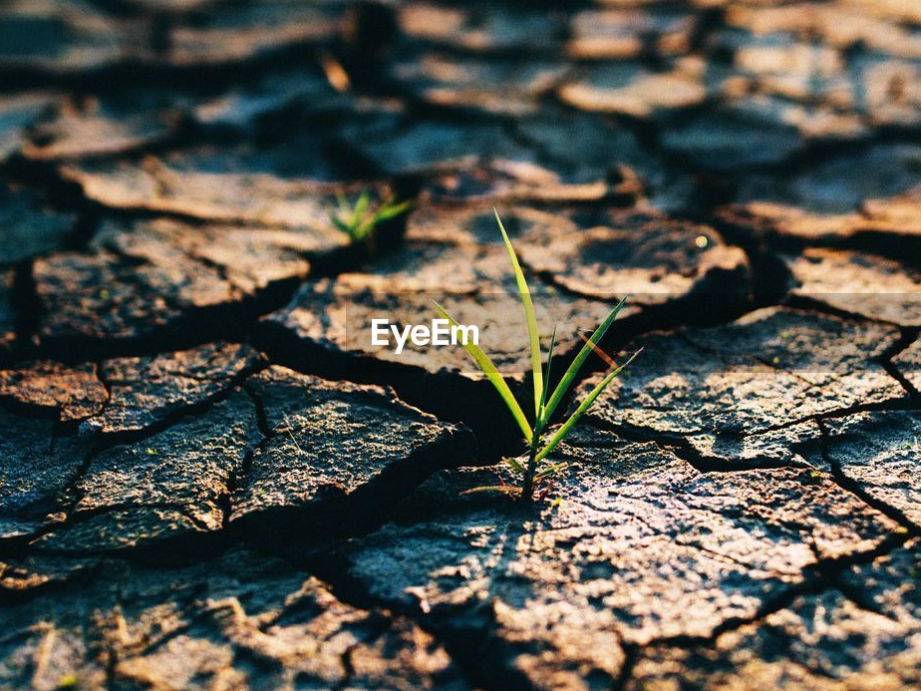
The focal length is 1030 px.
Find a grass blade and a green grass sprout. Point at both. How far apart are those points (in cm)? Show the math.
Grass blade: at (528, 319), depth ≈ 26.9 cm
Green grass sprout: at (544, 390), depth ≈ 29.4 cm
Difference in the image plane ≈ 2.0 cm
Depth difference = 29.4 - 26.9 = 2.5 cm
Total distance = √(difference in the image plane² + depth difference²) = √(2.0² + 2.5²) = 3.2 cm
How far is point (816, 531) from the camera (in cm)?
26.5
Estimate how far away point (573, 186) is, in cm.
42.9
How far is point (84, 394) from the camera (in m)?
0.32
